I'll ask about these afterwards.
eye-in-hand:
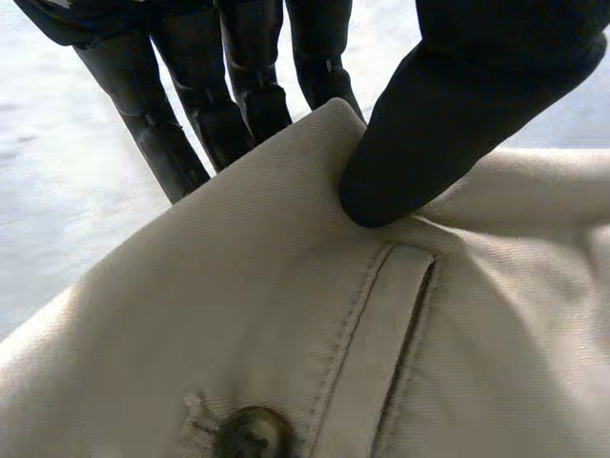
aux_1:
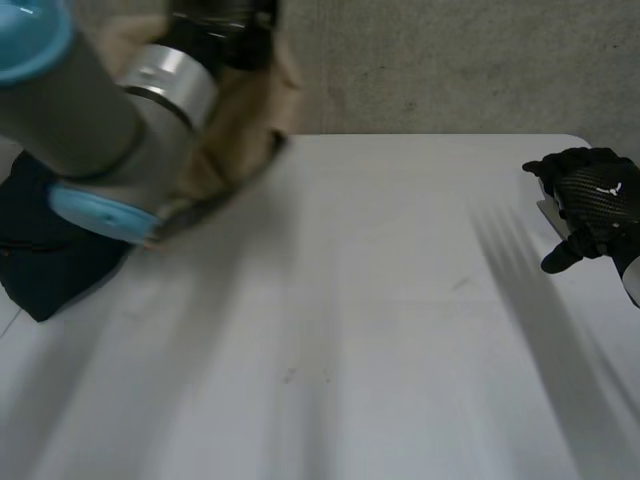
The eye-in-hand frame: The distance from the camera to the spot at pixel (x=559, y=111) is 100.3 centimetres.
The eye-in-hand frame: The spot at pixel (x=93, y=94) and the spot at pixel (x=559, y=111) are 111.4 centimetres apart.
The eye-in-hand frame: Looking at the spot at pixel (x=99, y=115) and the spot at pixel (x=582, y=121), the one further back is the spot at pixel (x=582, y=121).
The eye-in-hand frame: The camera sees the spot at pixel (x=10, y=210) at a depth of 51.8 centimetres.
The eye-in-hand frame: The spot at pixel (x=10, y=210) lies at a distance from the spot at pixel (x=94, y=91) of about 23.7 centimetres.
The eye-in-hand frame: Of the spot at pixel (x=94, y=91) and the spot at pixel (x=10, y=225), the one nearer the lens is the spot at pixel (x=10, y=225).
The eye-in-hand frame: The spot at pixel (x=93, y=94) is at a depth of 61.6 centimetres.
